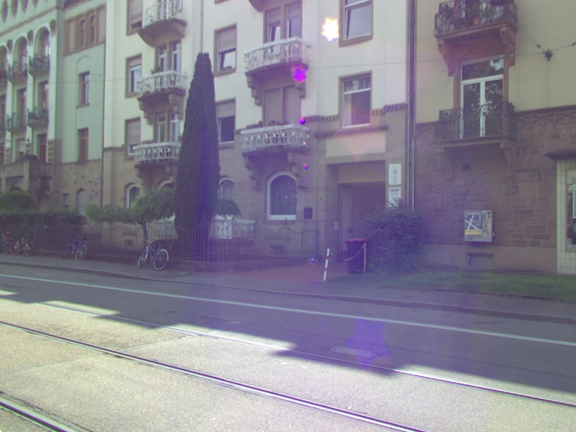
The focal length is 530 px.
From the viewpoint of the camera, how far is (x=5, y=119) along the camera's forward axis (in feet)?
129

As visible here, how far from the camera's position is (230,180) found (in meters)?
25.4

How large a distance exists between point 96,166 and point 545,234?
83.1 feet

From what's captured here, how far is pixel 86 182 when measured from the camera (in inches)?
1289

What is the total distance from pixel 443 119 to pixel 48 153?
87.9ft

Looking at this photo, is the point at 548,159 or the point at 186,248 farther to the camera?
the point at 186,248

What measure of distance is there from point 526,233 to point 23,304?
46.3 feet

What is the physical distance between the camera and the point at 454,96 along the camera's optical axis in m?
18.2

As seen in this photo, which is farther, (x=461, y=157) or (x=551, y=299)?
(x=461, y=157)

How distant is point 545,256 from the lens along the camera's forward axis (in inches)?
636

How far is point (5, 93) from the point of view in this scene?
3939 centimetres

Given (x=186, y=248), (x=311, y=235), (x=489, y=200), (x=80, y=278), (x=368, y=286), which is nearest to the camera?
(x=368, y=286)

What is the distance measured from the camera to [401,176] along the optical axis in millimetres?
19172

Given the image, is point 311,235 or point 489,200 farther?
point 311,235

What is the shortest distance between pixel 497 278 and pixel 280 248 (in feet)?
33.9

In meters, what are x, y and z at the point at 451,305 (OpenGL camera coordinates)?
(3.31, -1.75, -10.61)

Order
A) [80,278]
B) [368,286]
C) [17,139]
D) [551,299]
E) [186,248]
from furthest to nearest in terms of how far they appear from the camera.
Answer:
1. [17,139]
2. [186,248]
3. [80,278]
4. [368,286]
5. [551,299]

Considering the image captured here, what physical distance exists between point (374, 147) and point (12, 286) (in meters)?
12.7

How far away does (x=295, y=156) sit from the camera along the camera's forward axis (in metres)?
21.2

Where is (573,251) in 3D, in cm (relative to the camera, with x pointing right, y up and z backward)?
(858, -103, -1565)

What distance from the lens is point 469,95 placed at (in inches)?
912

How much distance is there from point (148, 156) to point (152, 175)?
158 cm

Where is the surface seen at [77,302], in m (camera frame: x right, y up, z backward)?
(-4.12, -1.64, -10.52)
